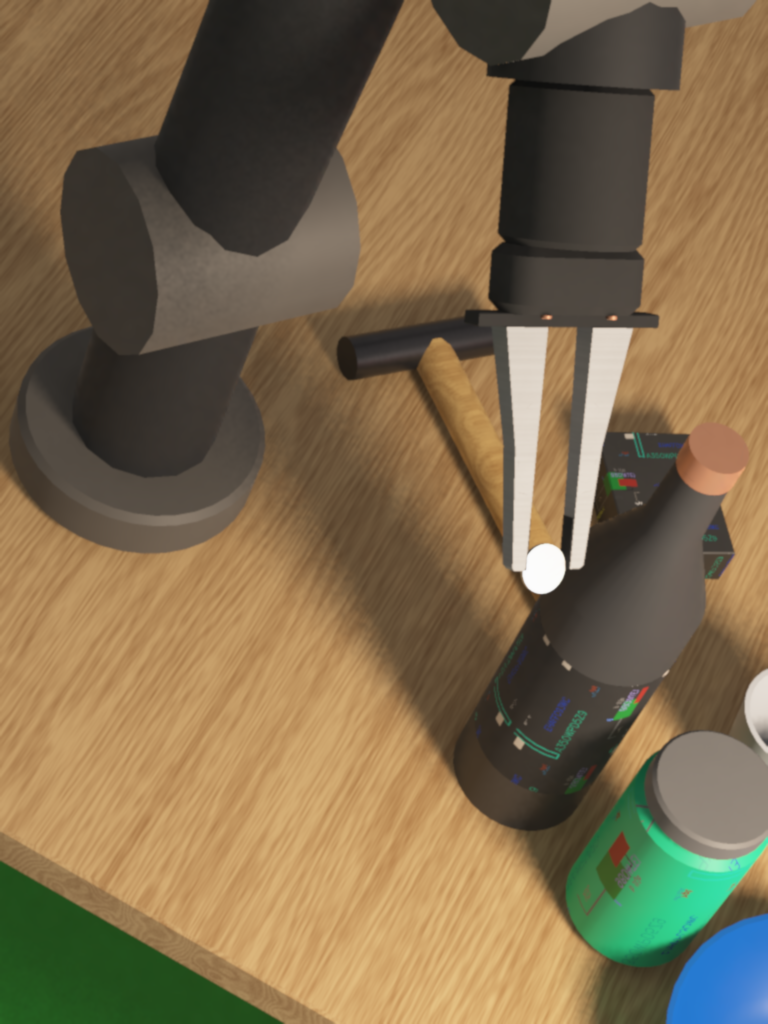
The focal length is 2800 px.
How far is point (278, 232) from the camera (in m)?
1.39
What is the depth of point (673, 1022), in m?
1.42
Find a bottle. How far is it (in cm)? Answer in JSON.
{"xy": [597, 646], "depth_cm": 138.1}
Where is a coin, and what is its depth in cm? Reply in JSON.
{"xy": [543, 568], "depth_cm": 123.8}
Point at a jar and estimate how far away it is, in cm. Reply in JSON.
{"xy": [671, 849], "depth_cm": 139.7}
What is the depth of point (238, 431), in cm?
157.8
